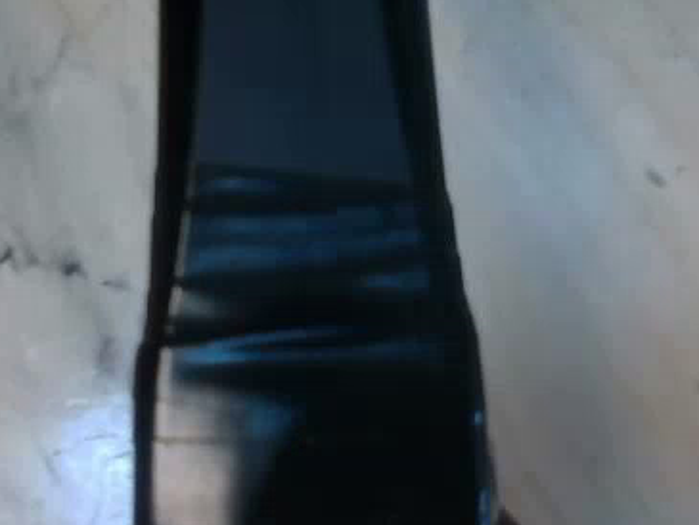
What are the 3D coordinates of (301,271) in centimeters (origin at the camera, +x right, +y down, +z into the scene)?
(-0.3, 0.1, 8.5)

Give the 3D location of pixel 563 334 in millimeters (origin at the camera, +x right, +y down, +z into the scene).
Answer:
(38, 13, 208)

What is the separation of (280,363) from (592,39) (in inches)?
5.92

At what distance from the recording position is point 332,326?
8.5 centimetres

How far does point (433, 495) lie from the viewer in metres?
0.083

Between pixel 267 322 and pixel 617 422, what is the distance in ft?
0.441

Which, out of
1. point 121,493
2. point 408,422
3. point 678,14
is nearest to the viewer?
point 408,422

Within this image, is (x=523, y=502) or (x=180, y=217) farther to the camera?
(x=523, y=502)

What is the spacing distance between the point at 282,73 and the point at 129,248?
0.121 meters

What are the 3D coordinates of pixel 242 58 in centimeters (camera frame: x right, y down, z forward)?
(-0.8, -1.5, 8.8)

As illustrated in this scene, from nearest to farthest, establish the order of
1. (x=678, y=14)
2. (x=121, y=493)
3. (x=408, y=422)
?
(x=408, y=422) → (x=121, y=493) → (x=678, y=14)

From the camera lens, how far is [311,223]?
8.6 cm

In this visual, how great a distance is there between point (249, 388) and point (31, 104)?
13.6 centimetres

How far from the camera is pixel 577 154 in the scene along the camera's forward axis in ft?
0.702

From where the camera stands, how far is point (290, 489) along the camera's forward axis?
83mm

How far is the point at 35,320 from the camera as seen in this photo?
0.199 meters

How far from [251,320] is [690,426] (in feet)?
0.464

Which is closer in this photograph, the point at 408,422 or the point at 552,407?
the point at 408,422

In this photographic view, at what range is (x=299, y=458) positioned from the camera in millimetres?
83

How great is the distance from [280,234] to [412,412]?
0.053ft

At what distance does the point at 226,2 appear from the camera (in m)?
0.090

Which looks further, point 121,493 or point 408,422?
point 121,493

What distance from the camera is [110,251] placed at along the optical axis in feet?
0.665
